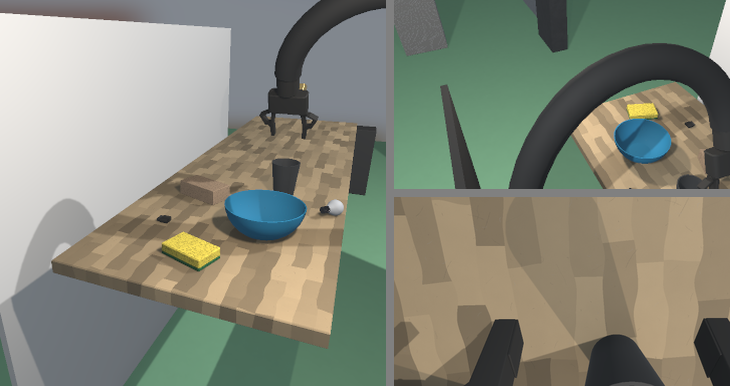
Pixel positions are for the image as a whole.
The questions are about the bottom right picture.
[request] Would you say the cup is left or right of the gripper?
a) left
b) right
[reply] b
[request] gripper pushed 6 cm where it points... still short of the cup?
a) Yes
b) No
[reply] b
